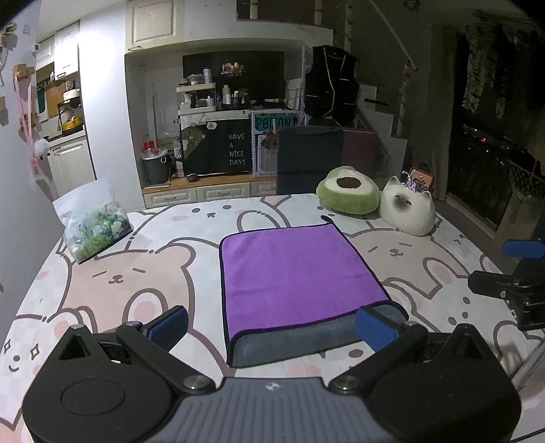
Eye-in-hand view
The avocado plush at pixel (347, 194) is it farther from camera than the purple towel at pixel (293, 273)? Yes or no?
Yes.
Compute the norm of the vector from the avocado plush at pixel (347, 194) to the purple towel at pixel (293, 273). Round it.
1 ft.
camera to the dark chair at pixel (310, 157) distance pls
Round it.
4 ft.
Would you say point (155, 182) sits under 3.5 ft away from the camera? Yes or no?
No.
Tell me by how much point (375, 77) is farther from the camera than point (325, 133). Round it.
2 ft.
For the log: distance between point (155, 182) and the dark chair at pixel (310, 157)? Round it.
5 ft.
